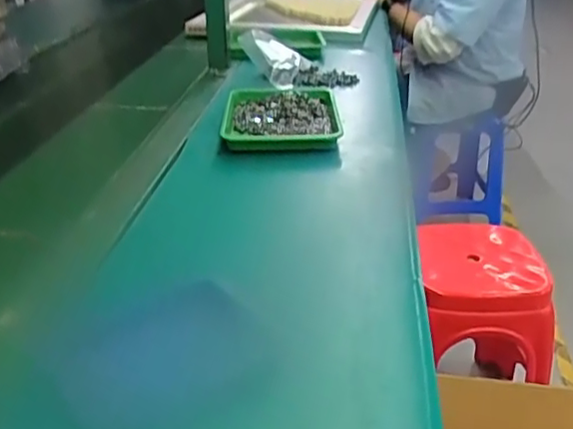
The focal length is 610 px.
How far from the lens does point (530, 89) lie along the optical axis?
2.077 m

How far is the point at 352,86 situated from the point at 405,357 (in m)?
0.710

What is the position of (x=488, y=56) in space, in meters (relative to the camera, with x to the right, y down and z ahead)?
(0.591, -0.463, 1.788)

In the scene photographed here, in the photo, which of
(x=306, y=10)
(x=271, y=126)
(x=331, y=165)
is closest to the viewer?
(x=331, y=165)

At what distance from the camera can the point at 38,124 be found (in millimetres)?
1042

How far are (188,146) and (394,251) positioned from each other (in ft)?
1.110

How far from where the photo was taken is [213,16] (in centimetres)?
110.9

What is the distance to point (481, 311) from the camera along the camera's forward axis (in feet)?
3.640

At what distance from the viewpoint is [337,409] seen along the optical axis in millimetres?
429

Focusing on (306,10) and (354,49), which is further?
(306,10)

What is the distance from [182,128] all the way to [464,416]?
67.4 centimetres

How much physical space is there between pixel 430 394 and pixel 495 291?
736 mm

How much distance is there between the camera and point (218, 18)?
3.613 feet

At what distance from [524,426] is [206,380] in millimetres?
779

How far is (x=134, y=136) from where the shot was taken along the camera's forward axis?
3.358 feet

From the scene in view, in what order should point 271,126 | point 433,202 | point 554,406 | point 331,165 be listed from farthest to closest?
point 433,202 → point 554,406 → point 271,126 → point 331,165

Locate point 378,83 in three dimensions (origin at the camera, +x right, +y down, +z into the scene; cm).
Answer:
(16.6, -23.6, 109.8)

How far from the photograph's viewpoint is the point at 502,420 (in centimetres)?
103.6

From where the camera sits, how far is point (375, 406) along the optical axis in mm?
425

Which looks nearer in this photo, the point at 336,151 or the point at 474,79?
the point at 336,151

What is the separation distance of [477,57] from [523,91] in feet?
1.353

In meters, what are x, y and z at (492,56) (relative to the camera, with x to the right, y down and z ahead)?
(0.604, -0.464, 1.792)

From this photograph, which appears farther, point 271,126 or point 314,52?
point 314,52
